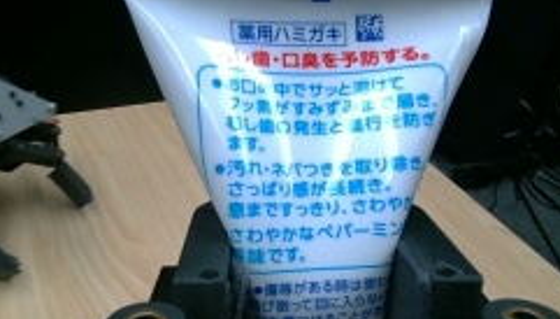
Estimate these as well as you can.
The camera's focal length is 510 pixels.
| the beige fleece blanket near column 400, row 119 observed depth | no beige fleece blanket in view |
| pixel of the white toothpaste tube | column 319, row 175 |
